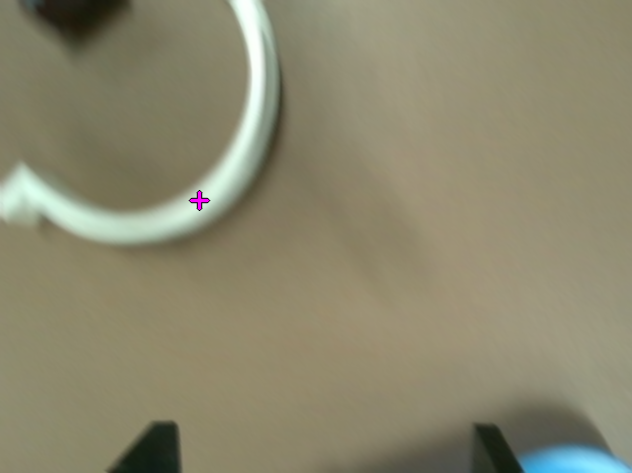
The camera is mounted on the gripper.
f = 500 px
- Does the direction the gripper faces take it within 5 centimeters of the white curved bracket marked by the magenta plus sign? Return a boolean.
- False
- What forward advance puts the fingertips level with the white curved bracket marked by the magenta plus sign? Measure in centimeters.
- About 9.3 centimeters.
